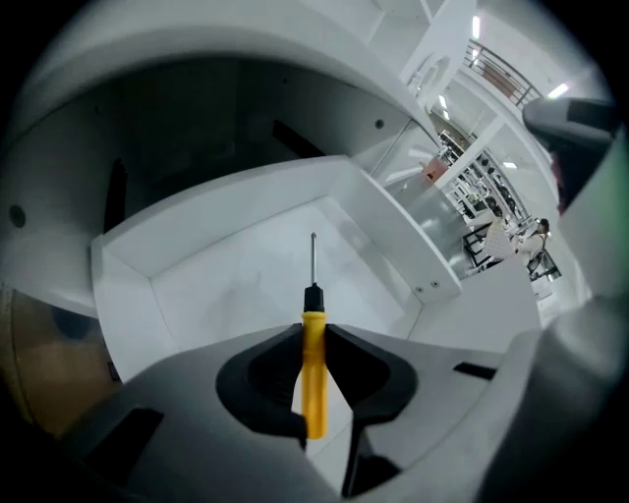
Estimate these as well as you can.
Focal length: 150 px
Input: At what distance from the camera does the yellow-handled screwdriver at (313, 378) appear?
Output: 9.0 centimeters
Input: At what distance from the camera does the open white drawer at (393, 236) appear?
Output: 22.7 centimeters
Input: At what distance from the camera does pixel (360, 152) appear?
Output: 22.4 centimeters
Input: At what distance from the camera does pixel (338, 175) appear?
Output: 24.4 centimeters
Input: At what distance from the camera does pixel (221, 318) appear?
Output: 13.7 centimeters
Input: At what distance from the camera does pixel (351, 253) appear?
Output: 23.4 centimeters
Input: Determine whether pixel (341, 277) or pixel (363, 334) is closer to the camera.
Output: pixel (363, 334)
